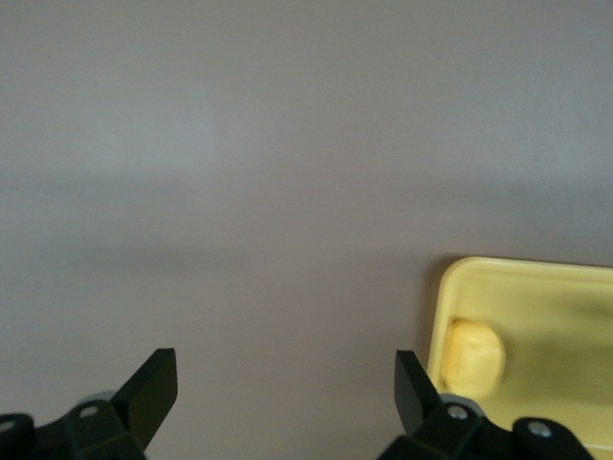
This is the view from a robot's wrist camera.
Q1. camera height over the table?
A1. Roughly 44.6 centimetres

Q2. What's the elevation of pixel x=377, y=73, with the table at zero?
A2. Roughly 0.0 centimetres

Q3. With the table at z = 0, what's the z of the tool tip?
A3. Roughly 29.6 centimetres

